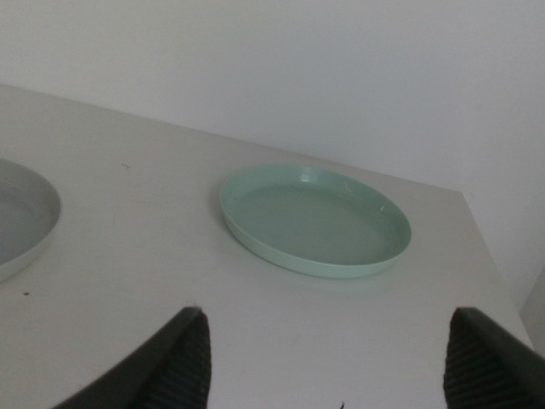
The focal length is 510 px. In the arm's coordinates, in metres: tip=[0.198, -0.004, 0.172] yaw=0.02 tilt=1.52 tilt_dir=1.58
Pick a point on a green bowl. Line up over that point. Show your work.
Green bowl: at (316, 219)
Spot straight below the gripper: below the picture
Error right in the picture ~ 0.030 m
Error up in the picture ~ 0.369 m
Picture right, in the arm's axes = (cos(yaw), sin(yaw)) = (cos(0.02), sin(0.02)) = (1.000, 0.020)
Picture up, in the arm's axes = (-sin(yaw), cos(yaw)) = (-0.020, 1.000)
Move = error right * picture right + error up * picture up = 0.030 * (1.000, 0.020) + 0.369 * (-0.020, 1.000) = (0.023, 0.370) m
Target = tip + move = (0.198, -0.004) + (0.023, 0.370) = (0.221, 0.366) m
Distance to move = sqrt(0.023**2 + 0.370**2) = 0.371 m
Lined up already (within 0.02 m)? 0.371 >= 0.02, so no
